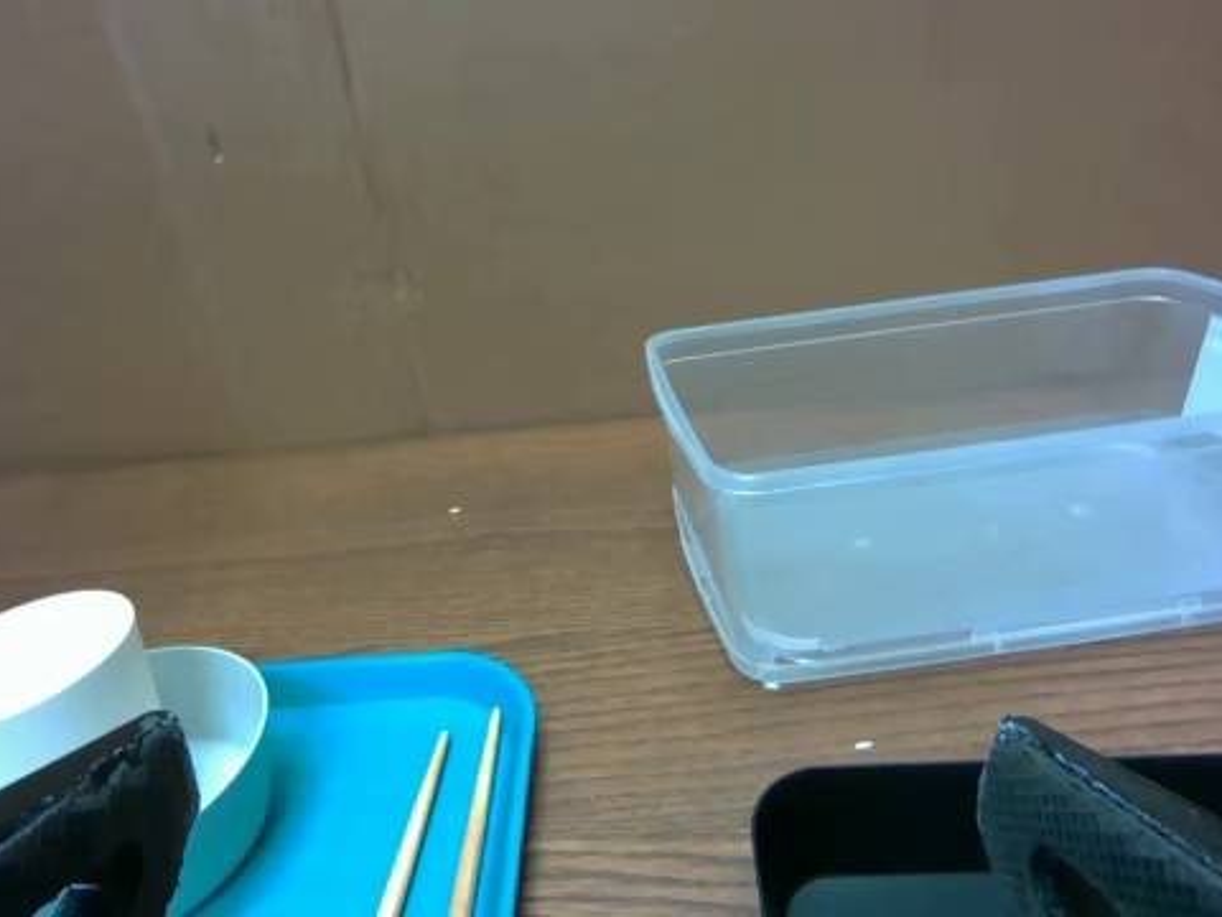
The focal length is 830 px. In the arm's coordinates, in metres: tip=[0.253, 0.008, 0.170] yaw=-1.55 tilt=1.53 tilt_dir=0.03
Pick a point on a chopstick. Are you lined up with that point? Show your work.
Chopstick: at (428, 790)
Going straight down, the gripper lands: below the image
Gap right in the image ≈ -0.083 m
Gap up in the image ≈ 0.157 m
Image right, in the arm's axes = (cos(yaw), sin(yaw)) = (cos(-1.55), sin(-1.55)) = (0.021, -1.000)
Image up, in the arm's axes = (-sin(yaw), cos(yaw)) = (1.000, 0.021)
Move = gap right × image right + gap up × image up = -0.083 × (0.021, -1.000) + 0.157 × (1.000, 0.021) = (0.155, 0.086) m
Target = tip + move = (0.253, 0.008) + (0.155, 0.086) = (0.408, 0.094) m
Length of the move = √(0.155² + 0.086²) = 0.177 m
Lined up (within 0.02 m)? 0.177 ≥ 0.02, so no
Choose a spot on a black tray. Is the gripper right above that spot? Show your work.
Black tray: at (864, 829)
Going straight down, the gripper lands: below the image
Gap right in the image ≈ 0.071 m
Gap up in the image ≈ 0.114 m
Image right, in the arm's axes = (cos(yaw), sin(yaw)) = (cos(-1.55), sin(-1.55)) = (0.021, -1.000)
Image up, in the arm's axes = (-sin(yaw), cos(yaw)) = (1.000, 0.021)
Move = gap right × image right + gap up × image up = 0.071 × (0.021, -1.000) + 0.114 × (1.000, 0.021) = (0.115, -0.069) m
Target = tip + move = (0.253, 0.008) + (0.115, -0.069) = (0.368, -0.061) m
Length of the move = √(0.115² + (-0.069)²) = 0.134 m
Lined up (within 0.02 m)? 0.134 ≥ 0.02, so no
